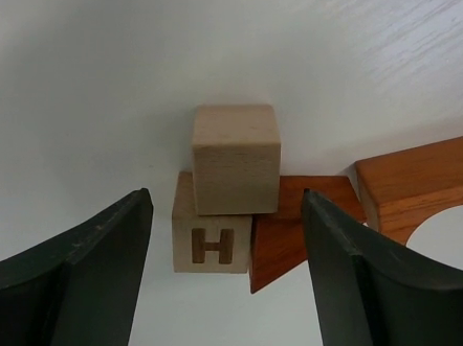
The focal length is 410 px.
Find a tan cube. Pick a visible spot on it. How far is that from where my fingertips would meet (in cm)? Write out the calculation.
Where the fingertips would meet: at (224, 199), depth ≈ 14.9 cm
Tan cube: at (235, 137), depth ≈ 13.8 cm
Ahead = object depth − fingertip depth = 13.8 − 14.9 = -1.1 cm
Right of the fingertips ≈ 0.4 cm
Down from the fingertips ≈ -2.2 cm
Distance = √(ahead² + right² + down²) = √((-1.1)² + 0.4² + (-2.2)²) = 2.5 cm
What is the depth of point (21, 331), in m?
0.062
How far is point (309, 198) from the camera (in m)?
0.132
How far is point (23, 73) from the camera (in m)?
0.148
